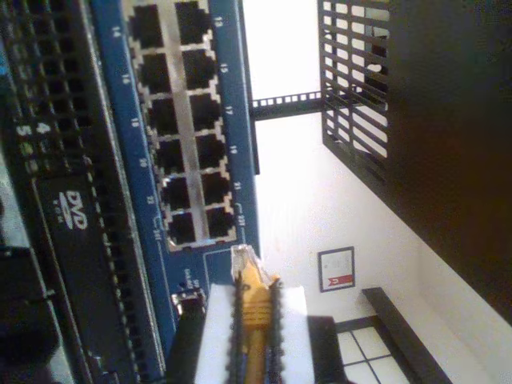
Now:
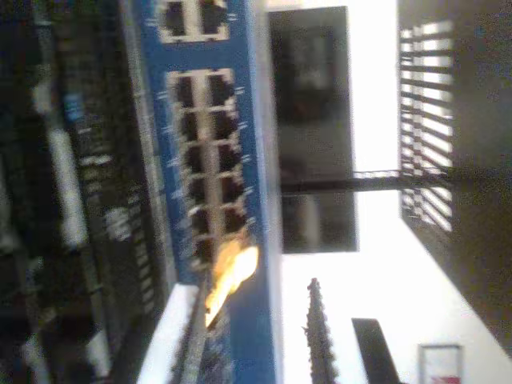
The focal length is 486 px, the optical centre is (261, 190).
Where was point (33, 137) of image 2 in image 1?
out of view
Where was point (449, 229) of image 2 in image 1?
[383, 155]
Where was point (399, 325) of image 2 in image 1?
[297, 236]
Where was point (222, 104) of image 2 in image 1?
[197, 41]
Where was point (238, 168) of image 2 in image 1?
[220, 123]
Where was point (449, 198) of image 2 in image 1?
[380, 121]
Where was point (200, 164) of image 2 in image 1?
[171, 123]
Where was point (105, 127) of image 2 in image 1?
[40, 83]
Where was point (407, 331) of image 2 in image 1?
[305, 241]
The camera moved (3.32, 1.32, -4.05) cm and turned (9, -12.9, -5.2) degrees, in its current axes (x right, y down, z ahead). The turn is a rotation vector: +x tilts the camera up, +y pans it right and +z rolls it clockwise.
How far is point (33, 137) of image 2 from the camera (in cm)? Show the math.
In image 1: out of view, so can't triangulate
Estimated depth ≈ 18.6 cm
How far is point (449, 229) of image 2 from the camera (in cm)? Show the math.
In image 1: (383, 155)
Lens distortion: small
Without the rotation = (383, 155) rotated by (-9, 12.9, 5.2) degrees = (509, 250)
Parallax in x = 509 - 449 = 60 px
Pixels from centre = 509 - 261 = 248 px
Depth = (focal length · move right - pixels from centre · move ahead) / parallax = (486 · 3.32 - 248 · (-4.05)) / 60 = (1613.52 - (-1004.4)) / 60 = 2617.92 / 60 = 43.6 cm
